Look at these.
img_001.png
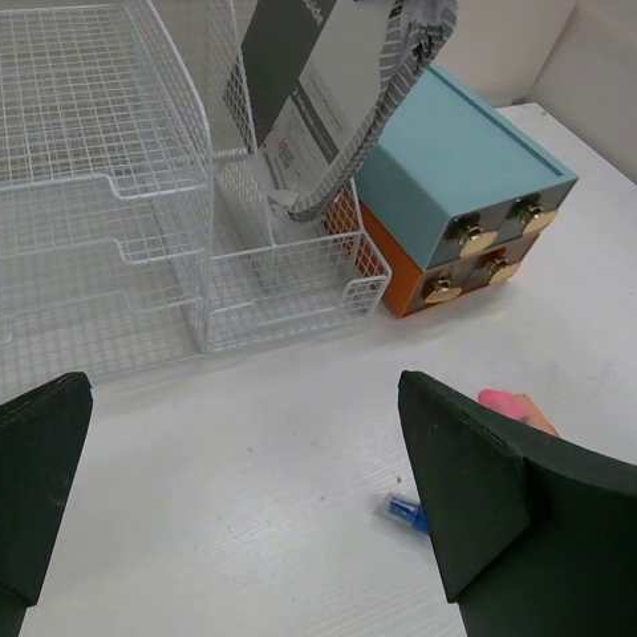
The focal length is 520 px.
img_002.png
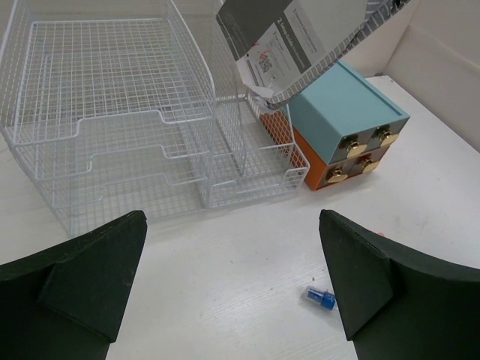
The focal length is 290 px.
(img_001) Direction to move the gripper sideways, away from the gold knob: left.
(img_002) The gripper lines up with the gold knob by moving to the right.
